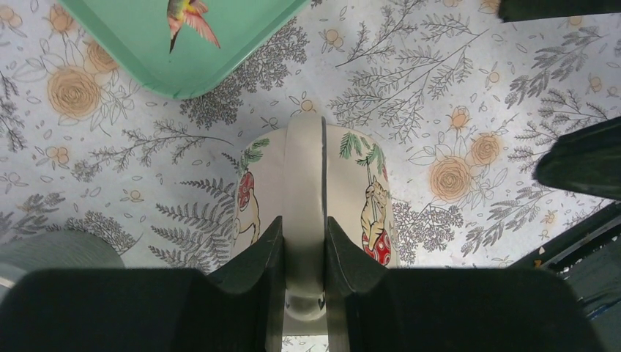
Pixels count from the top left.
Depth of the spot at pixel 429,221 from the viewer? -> 0.291 metres
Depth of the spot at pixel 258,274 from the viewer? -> 0.078 metres
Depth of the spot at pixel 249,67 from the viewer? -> 0.259 metres
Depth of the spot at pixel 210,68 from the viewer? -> 0.252 metres
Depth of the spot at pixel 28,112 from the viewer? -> 0.248 metres
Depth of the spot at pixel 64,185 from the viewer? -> 0.257 metres
